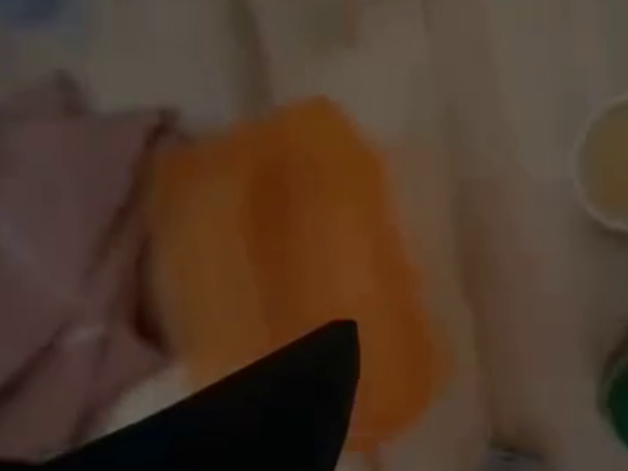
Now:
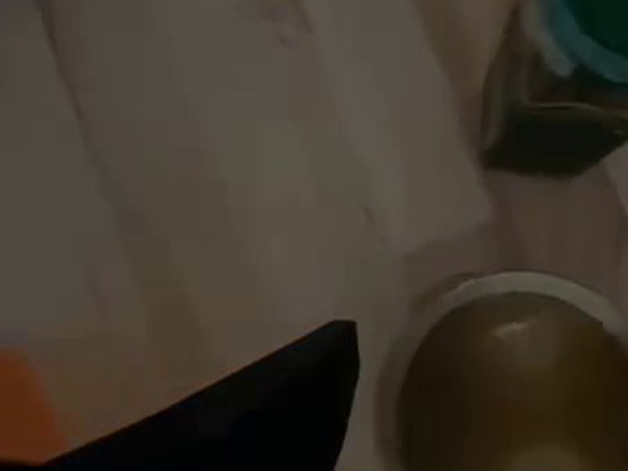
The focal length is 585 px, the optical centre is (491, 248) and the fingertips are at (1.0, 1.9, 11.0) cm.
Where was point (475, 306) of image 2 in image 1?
[624, 102]
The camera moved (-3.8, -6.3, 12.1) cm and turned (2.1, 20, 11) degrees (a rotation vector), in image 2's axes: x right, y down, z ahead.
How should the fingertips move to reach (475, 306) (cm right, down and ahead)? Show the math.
Match in image 1: (624, 102)
Lens distortion: small
Without the rotation = (624, 102) rotated by (-2.1, -20, -11) degrees = (390, 123)
Parallax in y = 123 − 306 = -183 px
Pixels from centre = 123 − 248 = -125 px
Depth = (focal length × move down − pixels from centre × move ahead) / parallax = (585 × (-6.3) − (-125) × 12.1) / (-183) = (-3685.5 − (-1512.5)) / (-183) = -2173 / (-183) = 11.9 cm
Right of the camera = (x − centre x) × depth / focal length = (475 − 491) × 11.9 / 585 = -0.3 cm
Down from the camera = (y − centre y) × depth / focal length = (306 − 248) × 11.9 / 585 = 1.2 cm
From the fingertips = (right, down, depth) − fingertips = (-0.3, 1.2, 11.9) − (1.0, 1.9, 11.0) = (-1.3, -0.7, 0.9) cm
Between the fingers? maybe
